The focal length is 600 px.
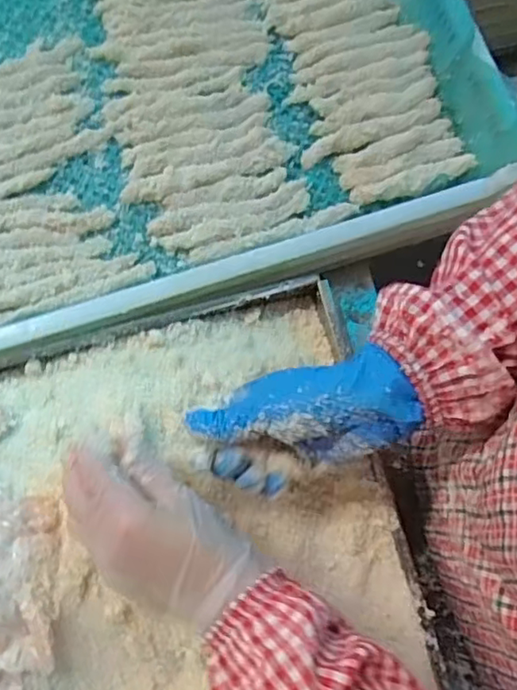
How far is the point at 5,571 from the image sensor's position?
396mm

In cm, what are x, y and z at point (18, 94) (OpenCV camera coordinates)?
(-21.9, -22.7, 53.1)

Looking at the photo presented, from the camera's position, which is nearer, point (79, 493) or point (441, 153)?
point (79, 493)

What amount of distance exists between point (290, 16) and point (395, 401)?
43.4cm

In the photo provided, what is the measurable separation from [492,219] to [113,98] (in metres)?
0.344

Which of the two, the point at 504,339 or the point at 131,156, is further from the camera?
the point at 131,156

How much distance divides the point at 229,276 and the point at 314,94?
0.211 meters

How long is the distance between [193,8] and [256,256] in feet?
0.911

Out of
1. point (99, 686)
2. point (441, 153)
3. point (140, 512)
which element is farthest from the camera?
point (441, 153)

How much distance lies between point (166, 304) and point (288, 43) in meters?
0.304

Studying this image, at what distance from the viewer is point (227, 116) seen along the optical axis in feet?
1.812

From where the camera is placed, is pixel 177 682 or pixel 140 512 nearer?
pixel 140 512

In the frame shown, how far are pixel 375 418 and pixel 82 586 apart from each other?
0.230 meters

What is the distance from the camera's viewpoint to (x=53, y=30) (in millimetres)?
567

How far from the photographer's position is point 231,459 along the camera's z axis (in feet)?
1.301

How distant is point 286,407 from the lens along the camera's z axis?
36.2 cm

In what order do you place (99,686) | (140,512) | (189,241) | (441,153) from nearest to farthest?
(140,512) < (99,686) < (189,241) < (441,153)

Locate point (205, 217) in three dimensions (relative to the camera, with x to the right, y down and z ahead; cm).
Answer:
(-4.8, -10.9, 51.6)

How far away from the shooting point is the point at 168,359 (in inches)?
18.93

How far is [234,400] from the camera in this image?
399 millimetres

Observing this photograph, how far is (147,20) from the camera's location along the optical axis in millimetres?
569

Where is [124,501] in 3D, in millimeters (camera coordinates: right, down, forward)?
(-81, 94, 353)

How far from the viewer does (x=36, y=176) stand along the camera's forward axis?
1.695ft
